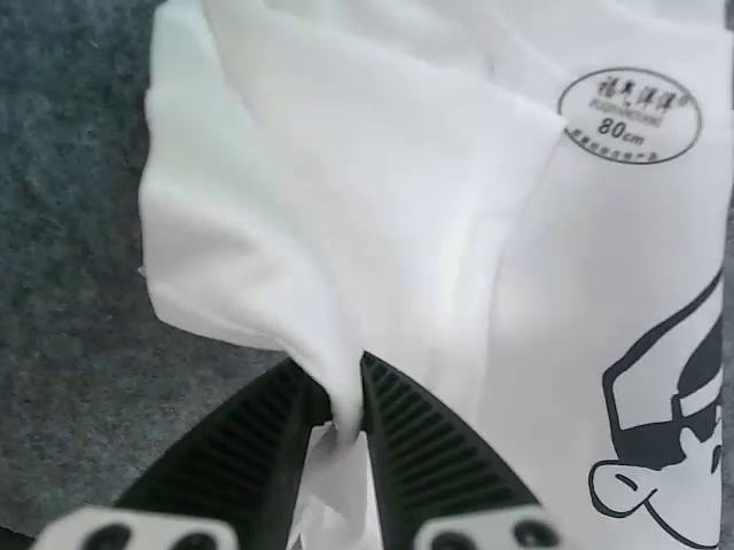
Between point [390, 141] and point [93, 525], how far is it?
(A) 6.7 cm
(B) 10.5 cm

B

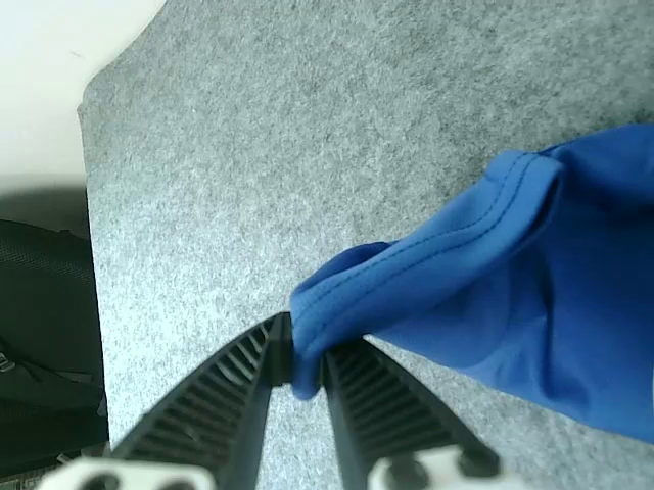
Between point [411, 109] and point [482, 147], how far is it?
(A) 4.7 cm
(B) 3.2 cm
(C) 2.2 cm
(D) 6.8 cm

A

